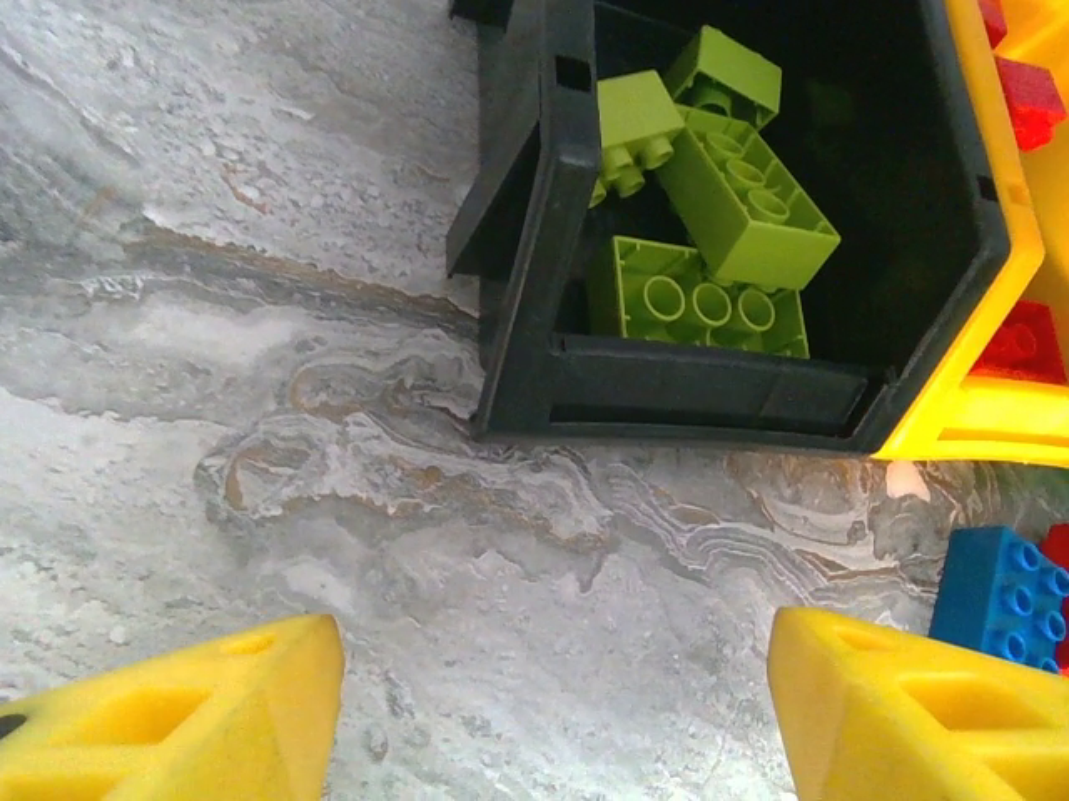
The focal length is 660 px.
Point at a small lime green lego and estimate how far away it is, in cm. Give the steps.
Location: (640, 115)
Opposite edges: (634, 192), (642, 72)
Size in pixels = √((642 - 634)² + (192 - 72)²) = 120 px
True size ≈ 3.3 cm
Depth = focal length · true size / size in pixels = 660 · 3.3 / 120 = 18.1 cm
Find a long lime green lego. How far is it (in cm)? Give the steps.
Location: (759, 232)
Opposite edges: (679, 134), (803, 288)
Size in pixels = √((803 - 679)² + (288 - 134)²) = 198 px
True size ≈ 5.6 cm
Depth = focal length · true size / size in pixels = 660 · 5.6 / 198 = 18.7 cm
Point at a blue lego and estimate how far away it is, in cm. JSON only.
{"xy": [999, 599], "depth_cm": 21.0}
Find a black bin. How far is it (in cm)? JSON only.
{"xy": [896, 171], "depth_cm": 17.4}
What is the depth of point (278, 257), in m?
0.168
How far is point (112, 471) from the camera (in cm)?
14.1
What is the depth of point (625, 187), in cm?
19.5
